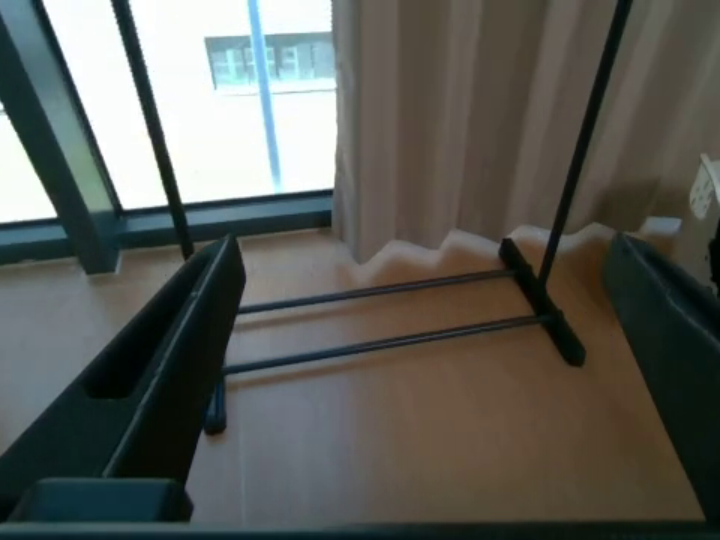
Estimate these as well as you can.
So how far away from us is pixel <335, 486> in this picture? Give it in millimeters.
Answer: Around 835 millimeters.
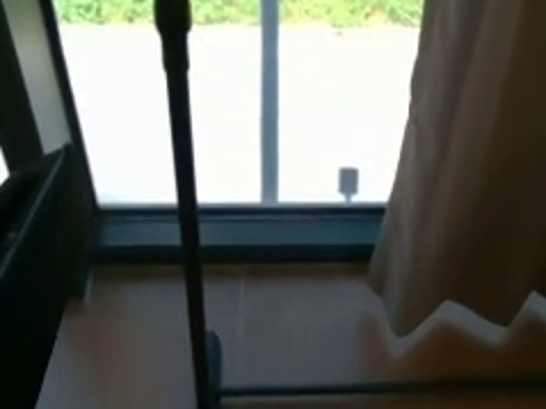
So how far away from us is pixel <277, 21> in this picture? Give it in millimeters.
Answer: Around 1236 millimeters.
